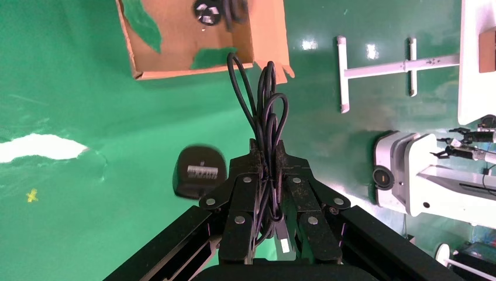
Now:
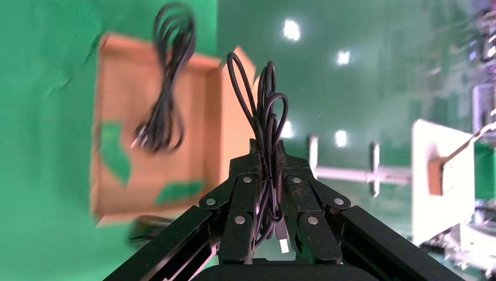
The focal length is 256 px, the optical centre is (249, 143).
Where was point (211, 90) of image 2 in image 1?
out of view
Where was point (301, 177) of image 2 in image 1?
on the gripper
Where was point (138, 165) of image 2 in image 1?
[167, 30]
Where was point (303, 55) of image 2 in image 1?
out of view
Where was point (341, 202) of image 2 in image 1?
on the gripper
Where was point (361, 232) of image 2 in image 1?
on the gripper
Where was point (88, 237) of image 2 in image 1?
[134, 101]
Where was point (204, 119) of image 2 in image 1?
out of view
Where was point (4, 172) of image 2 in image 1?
[41, 33]
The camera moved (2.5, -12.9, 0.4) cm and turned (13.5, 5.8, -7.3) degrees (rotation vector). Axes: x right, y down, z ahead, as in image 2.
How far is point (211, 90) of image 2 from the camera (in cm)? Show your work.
Same point in image 1: out of view, so can't triangulate
Estimated depth ≈ 47.2 cm
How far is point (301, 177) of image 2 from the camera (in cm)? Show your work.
Same point in image 1: it moves with the camera, so can't triangulate
Estimated depth ≈ 11.7 cm
